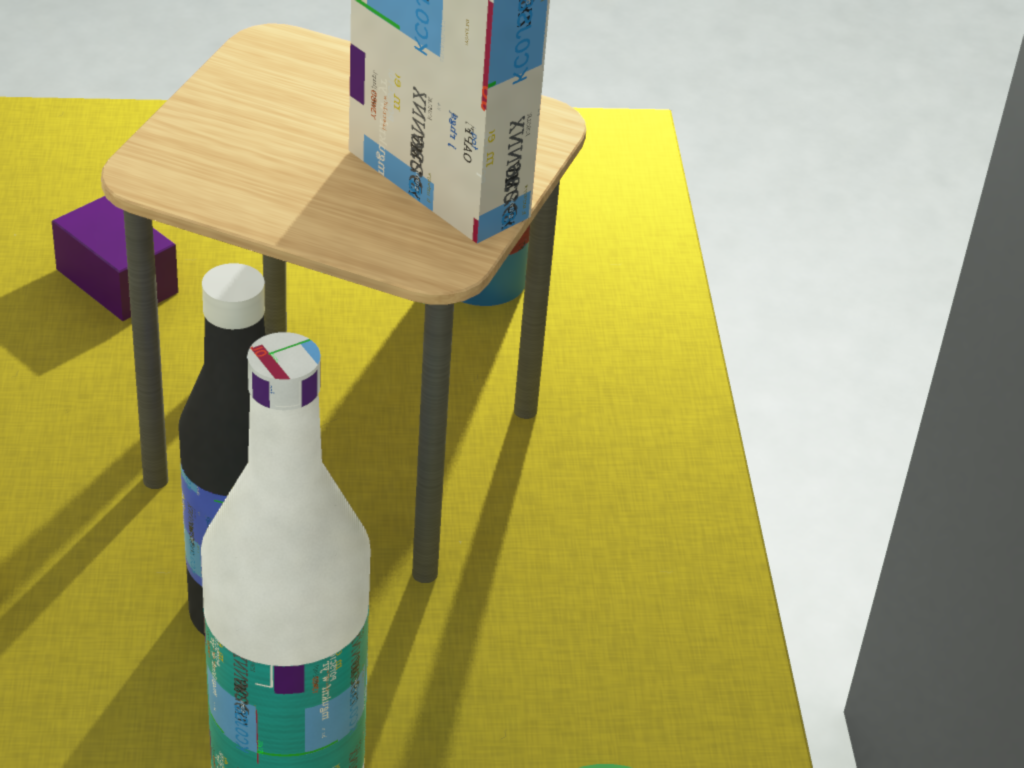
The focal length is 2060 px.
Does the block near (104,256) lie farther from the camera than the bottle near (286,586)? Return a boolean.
True

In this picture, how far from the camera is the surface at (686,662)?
44.9 inches.

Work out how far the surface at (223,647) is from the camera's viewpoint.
36.7 inches.

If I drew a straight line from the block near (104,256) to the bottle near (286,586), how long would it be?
18.7 inches.

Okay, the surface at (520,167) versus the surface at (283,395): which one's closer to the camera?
The surface at (283,395).

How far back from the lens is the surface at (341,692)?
37.6 inches.

